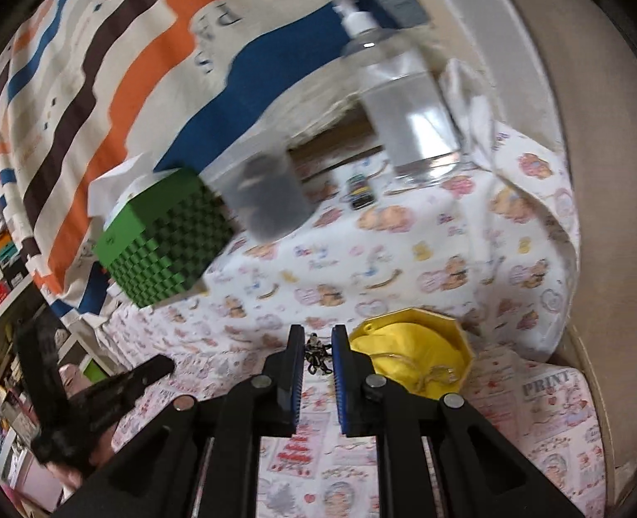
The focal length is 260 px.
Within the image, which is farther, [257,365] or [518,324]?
[257,365]

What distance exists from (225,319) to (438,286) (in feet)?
0.888

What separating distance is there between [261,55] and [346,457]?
36.5 cm

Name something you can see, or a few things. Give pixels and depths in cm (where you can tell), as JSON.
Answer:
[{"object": "beaded trinket", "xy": [317, 354]}, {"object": "yellow-lined box", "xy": [411, 348], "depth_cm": 22.1}]

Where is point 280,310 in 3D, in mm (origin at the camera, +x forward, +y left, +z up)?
(295, 45, -60)

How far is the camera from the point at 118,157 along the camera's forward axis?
32.3 centimetres

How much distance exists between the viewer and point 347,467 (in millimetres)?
156

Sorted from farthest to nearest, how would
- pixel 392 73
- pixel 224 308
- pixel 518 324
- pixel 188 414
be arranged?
pixel 224 308 > pixel 518 324 > pixel 392 73 > pixel 188 414

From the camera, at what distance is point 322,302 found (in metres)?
0.274

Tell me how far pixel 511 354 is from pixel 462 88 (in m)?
0.238

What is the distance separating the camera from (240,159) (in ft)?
0.696

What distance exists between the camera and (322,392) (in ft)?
0.796

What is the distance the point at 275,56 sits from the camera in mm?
180

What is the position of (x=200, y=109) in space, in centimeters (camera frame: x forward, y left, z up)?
(25.4, 14.7, 18.8)

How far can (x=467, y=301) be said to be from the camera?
0.226 m

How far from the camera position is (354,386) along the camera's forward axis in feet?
0.257

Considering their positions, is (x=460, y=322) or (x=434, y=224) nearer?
(x=434, y=224)

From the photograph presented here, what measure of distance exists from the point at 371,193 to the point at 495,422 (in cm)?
23.2
